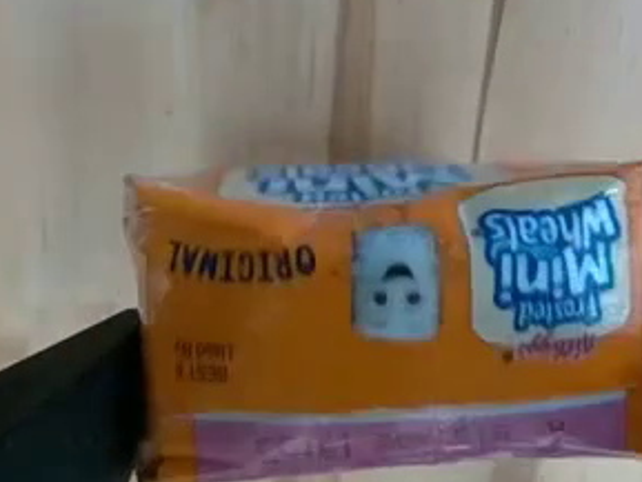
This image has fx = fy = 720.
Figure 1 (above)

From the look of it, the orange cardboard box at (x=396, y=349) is 9 cm from the camera.
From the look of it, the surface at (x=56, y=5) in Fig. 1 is 18 cm from the camera.
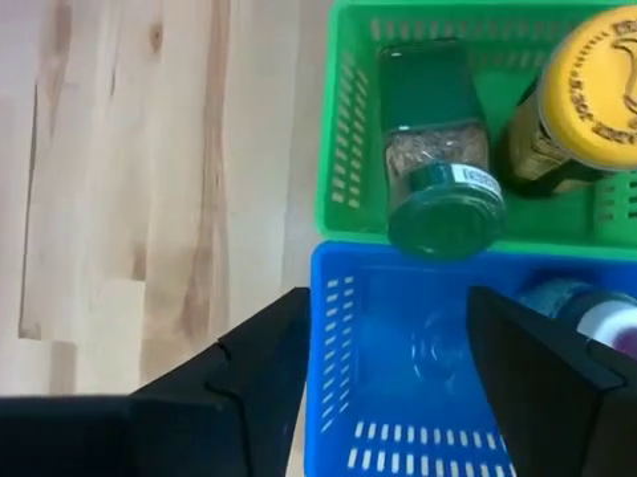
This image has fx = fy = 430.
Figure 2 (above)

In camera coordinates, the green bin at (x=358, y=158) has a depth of 24 cm.
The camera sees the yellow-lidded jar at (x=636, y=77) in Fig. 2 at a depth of 12 cm.
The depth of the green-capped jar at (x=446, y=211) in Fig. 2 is 15 cm.
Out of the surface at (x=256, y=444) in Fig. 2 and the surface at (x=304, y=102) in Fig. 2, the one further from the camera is the surface at (x=304, y=102) in Fig. 2.
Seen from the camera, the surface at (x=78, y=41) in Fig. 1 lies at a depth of 19 cm.
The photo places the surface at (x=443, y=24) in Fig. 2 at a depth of 20 cm.
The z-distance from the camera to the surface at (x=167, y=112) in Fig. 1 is 20 cm.
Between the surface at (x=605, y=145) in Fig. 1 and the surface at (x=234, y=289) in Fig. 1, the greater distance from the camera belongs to the surface at (x=605, y=145) in Fig. 1.
